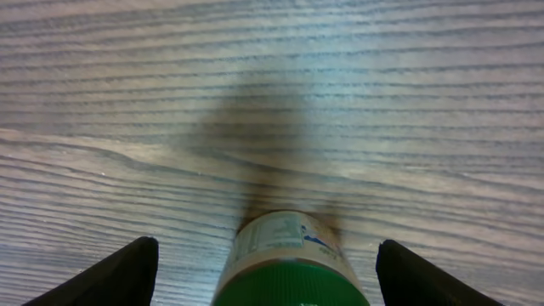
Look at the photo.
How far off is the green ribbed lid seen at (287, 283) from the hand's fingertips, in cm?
1.2
